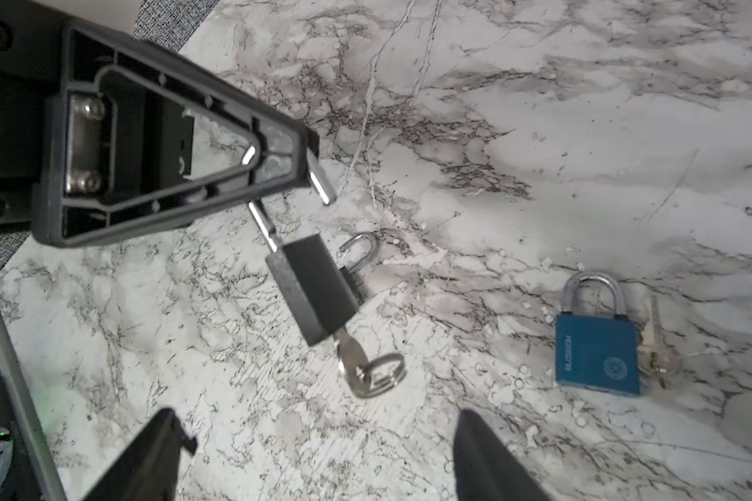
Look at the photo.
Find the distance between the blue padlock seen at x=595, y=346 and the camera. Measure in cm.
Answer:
23.2 centimetres.
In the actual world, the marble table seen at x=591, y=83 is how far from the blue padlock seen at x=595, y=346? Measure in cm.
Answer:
18.5 centimetres.
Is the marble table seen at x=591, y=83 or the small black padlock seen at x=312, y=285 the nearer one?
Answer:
The small black padlock.
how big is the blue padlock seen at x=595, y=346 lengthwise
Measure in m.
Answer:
0.061 metres.
